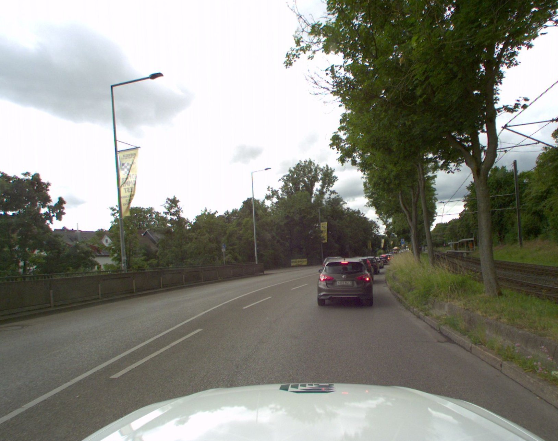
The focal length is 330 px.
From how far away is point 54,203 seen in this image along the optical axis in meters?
20.2

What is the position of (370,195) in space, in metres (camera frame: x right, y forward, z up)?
(8.38, 29.82, 2.11)

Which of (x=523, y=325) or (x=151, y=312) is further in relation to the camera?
(x=151, y=312)

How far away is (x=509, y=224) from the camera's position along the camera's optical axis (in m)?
46.0

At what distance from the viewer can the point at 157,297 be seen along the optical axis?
1395 centimetres

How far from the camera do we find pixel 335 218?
78599 mm

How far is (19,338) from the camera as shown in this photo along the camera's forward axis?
7009 mm

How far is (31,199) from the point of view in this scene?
19749 mm

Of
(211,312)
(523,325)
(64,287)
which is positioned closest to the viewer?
(523,325)

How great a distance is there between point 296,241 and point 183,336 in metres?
49.8

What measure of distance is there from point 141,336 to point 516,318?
275 inches

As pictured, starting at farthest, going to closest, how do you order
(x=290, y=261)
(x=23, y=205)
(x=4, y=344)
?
(x=290, y=261) > (x=23, y=205) > (x=4, y=344)

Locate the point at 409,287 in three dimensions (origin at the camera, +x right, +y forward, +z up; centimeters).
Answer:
(454, 1105, -229)

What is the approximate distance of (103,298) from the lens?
12.8 meters

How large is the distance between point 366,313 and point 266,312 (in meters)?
2.81

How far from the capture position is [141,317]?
9.02m

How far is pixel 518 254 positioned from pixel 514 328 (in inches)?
1409

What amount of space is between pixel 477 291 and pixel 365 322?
3.14 meters

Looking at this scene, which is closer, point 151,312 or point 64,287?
point 151,312

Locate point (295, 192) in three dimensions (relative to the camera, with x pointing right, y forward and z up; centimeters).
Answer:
(393, 7498, 586)

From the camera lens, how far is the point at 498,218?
4743 cm

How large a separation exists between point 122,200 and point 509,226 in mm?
50847
